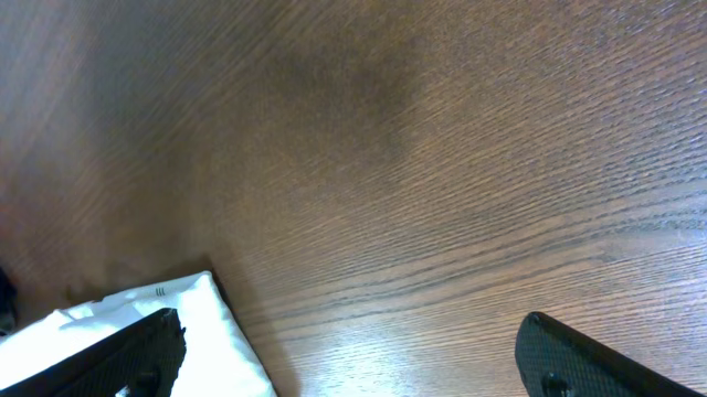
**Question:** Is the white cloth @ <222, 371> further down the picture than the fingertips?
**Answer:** Yes.

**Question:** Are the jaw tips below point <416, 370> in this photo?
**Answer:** No.

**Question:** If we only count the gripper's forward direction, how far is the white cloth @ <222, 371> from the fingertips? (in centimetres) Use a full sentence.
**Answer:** Counting only the direction the gripper points, the white cloth @ <222, 371> is ahead of the jaw tips by 14.5 cm.

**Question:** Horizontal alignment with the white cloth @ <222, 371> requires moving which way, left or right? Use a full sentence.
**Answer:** Aligning the TCP with the white cloth @ <222, 371> requires a shift to the left.

